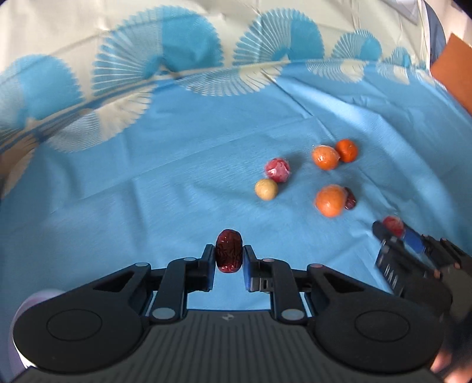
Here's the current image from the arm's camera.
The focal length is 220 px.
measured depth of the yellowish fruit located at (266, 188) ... 10.1 inches
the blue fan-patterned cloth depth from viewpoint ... 11.7 inches
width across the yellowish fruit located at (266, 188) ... 1.1 inches
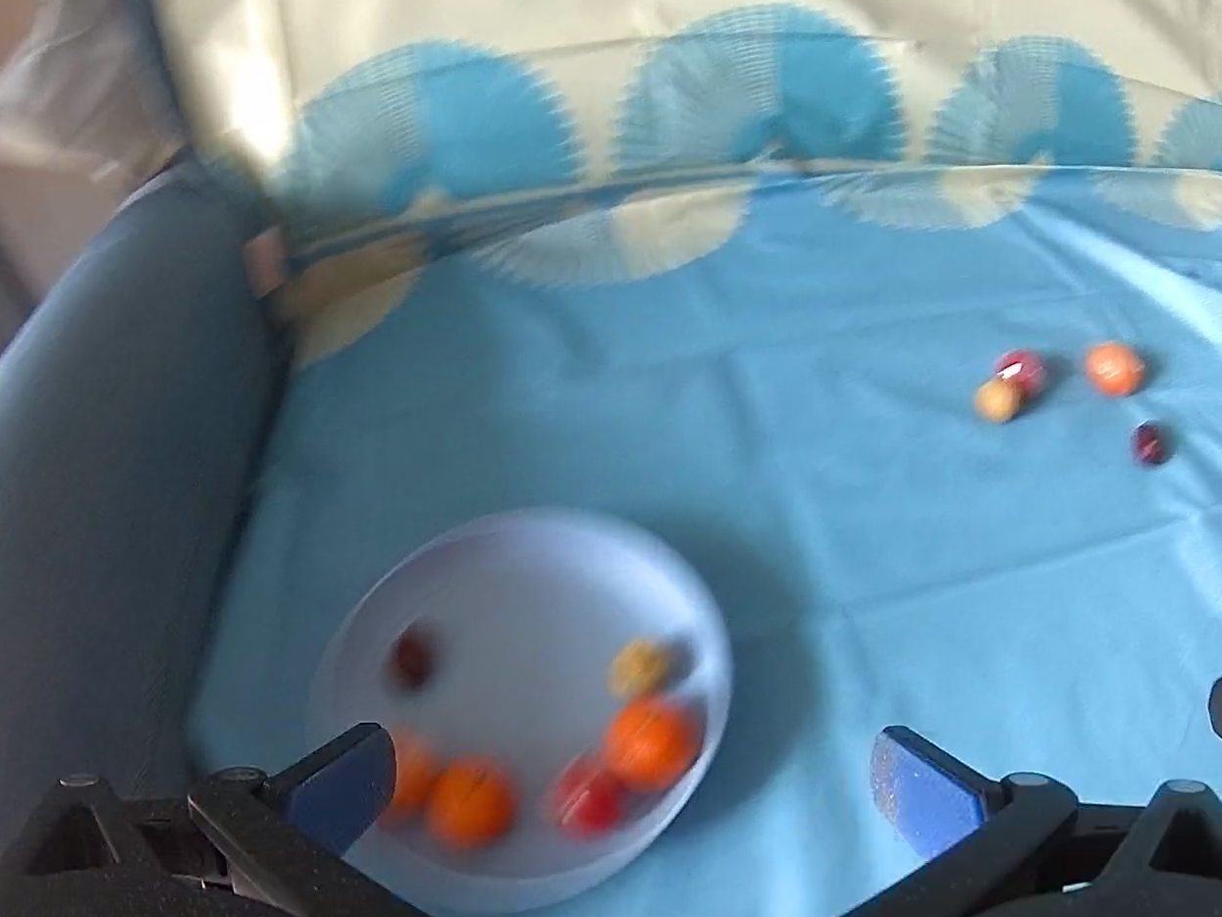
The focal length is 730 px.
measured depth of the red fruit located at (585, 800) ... 11.5 inches
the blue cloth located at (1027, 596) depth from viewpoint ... 13.6 inches
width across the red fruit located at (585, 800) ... 1.2 inches
